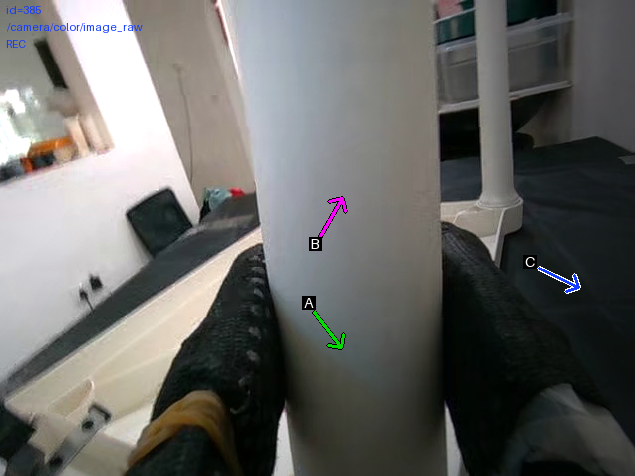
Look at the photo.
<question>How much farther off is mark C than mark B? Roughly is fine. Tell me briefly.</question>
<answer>Mark C is more remote from the camera than mark B by 13 inches.</answer>
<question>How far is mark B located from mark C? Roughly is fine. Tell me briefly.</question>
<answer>Mark B and mark C are 16 inches apart.</answer>
